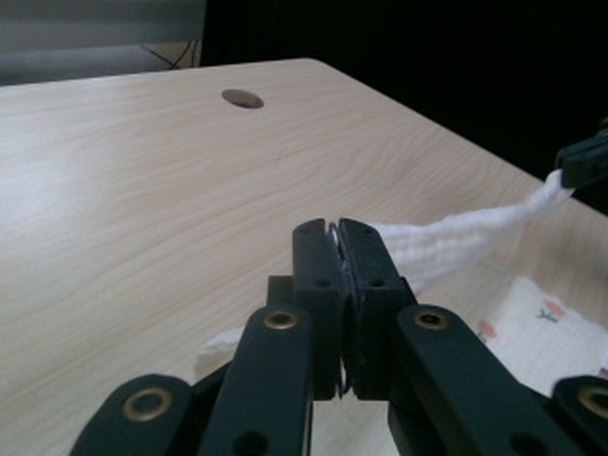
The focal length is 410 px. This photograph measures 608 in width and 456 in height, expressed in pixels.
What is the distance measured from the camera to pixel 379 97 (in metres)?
0.612

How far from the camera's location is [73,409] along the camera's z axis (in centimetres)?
17.4

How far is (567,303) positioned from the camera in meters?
0.347

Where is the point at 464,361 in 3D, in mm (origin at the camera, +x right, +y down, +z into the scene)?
(23, 19, 58)

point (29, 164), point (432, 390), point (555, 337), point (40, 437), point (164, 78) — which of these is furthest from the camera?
point (164, 78)

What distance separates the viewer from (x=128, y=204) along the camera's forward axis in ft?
0.922

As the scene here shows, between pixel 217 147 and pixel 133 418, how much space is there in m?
0.342

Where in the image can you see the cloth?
(460,242)

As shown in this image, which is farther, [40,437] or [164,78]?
[164,78]

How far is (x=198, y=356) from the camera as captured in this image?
0.691 feet

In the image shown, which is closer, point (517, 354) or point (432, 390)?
point (432, 390)

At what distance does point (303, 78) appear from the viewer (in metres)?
0.579

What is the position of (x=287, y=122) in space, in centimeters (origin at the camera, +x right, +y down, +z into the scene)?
(-1.8, -11.7, 45.7)

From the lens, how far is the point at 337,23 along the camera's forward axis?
1018 millimetres

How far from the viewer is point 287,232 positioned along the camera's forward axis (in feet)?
1.014

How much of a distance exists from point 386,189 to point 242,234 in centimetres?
17.4

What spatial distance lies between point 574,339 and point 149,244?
1.035 ft

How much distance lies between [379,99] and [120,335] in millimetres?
510
